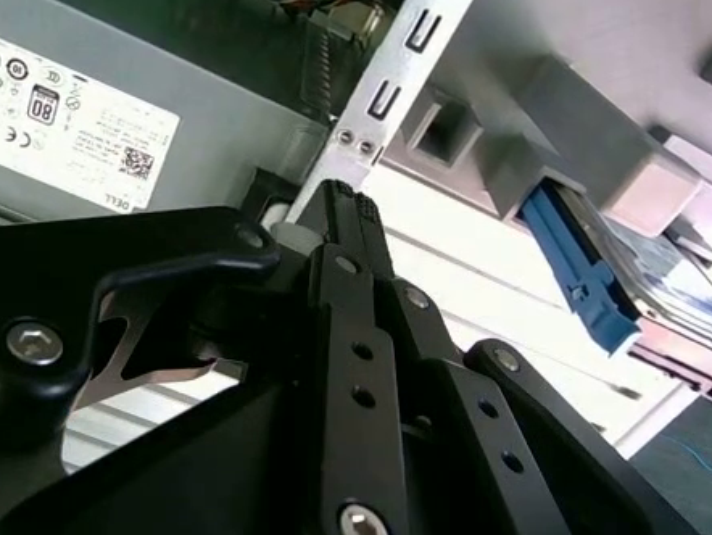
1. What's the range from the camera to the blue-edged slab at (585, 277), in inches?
Around 11.1 inches.
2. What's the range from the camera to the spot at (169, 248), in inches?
Around 3.9 inches.
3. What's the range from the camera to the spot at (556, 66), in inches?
Around 13.5 inches.
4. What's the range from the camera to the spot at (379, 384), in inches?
Around 3.5 inches.
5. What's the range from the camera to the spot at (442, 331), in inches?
Around 4.8 inches.
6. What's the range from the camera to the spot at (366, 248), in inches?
Around 5.4 inches.
